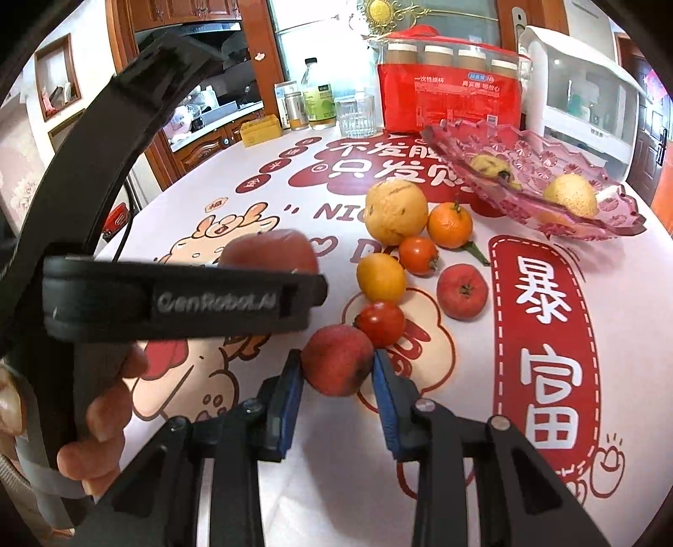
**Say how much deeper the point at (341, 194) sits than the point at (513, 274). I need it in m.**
0.114 m

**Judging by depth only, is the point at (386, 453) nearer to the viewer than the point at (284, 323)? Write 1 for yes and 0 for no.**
0

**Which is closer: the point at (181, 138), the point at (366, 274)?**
the point at (366, 274)

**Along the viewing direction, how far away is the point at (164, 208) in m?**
0.394 m

